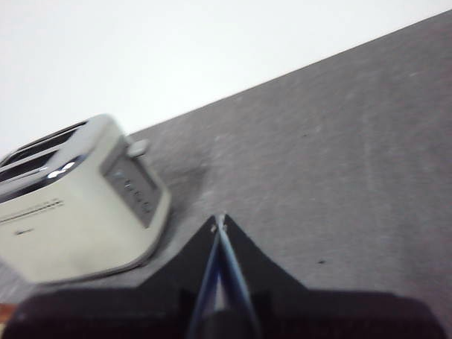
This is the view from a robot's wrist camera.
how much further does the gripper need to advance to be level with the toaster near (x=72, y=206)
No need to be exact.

0.24 metres.

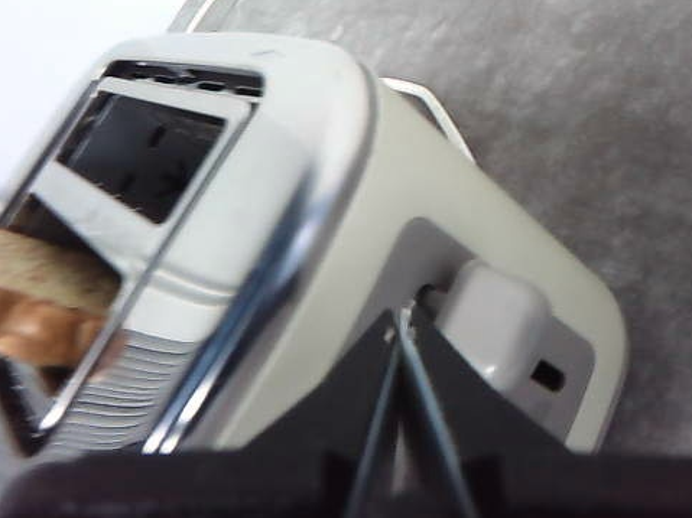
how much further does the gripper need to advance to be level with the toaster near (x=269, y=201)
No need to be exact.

0.04 metres.

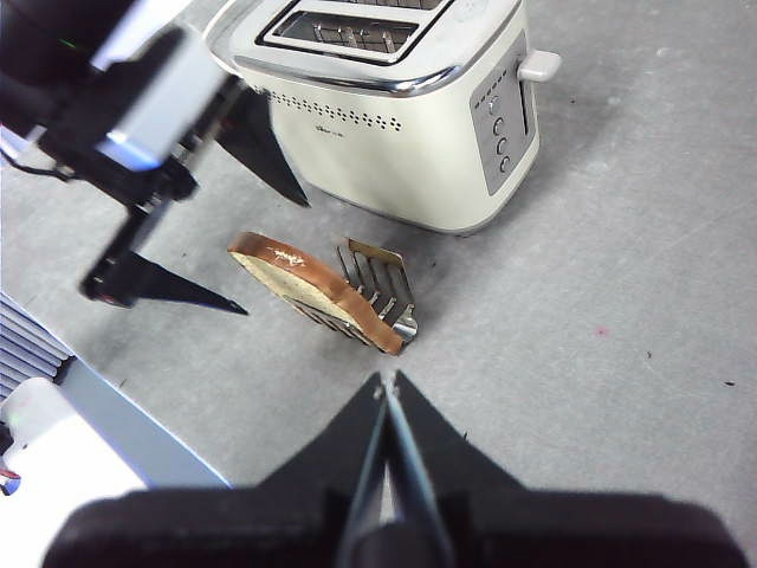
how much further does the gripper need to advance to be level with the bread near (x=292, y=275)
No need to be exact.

0.23 metres.

